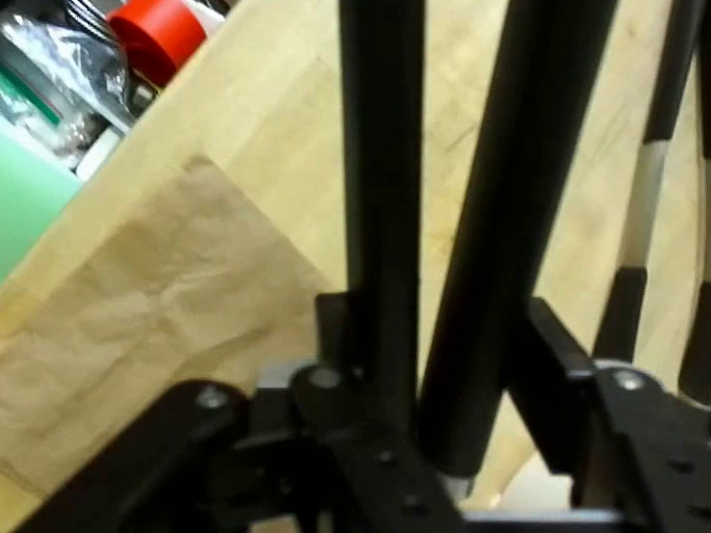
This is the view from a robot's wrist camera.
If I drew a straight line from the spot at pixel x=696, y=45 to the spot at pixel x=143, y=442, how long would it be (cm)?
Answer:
45.1 cm
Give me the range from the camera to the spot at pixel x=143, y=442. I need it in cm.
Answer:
10.5 cm
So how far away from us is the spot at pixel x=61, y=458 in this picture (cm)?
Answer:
34.4 cm
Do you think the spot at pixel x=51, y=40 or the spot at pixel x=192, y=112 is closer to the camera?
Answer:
the spot at pixel x=192, y=112
